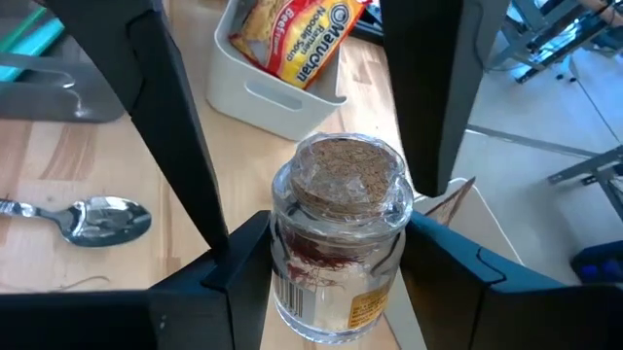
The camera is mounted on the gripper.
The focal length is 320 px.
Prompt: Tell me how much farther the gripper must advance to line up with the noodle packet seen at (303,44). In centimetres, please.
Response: Counting only the direction the gripper points, the noodle packet seen at (303,44) is ahead of the jaw tips by 28.9 cm.

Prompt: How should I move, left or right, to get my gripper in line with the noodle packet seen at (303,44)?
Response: Measured against the claw, the noodle packet seen at (303,44) lies left.

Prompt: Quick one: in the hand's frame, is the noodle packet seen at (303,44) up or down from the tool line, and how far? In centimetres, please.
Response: The TCP, moving up or down in gripper coordinates to center on the noodle packet seen at (303,44), needs to go 6.7 cm up.

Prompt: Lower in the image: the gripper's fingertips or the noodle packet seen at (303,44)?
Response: In the image, the gripper's fingertips appear lower than the noodle packet seen at (303,44).

